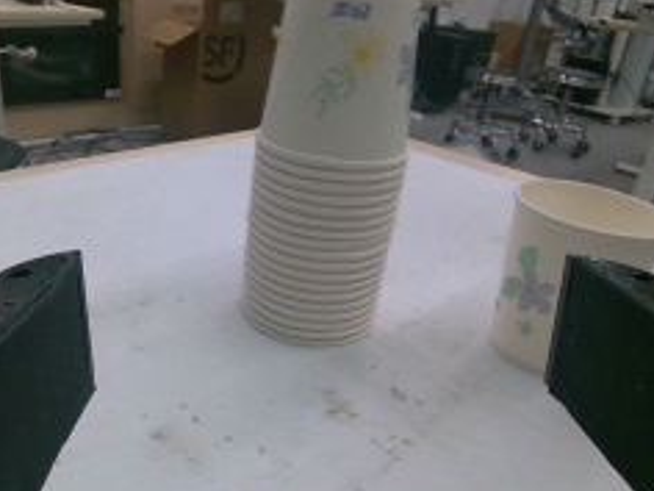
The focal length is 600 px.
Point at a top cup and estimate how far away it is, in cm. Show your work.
Position in the image: (345, 56)
Opposite edges: (279, 47), (414, 63)
Apparent span = sqrt((414 - 279)**2 + (63 - 47)**2) = 136 px
Actual span ~ 5.6 cm
Depth = focal length * actual span / apparent span = 600 * 5.6 / 136 = 24.7 cm
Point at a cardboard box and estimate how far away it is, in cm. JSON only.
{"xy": [220, 51], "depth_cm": 256.8}
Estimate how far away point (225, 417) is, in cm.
24.7
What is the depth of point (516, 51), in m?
4.255
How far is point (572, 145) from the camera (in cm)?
350.2
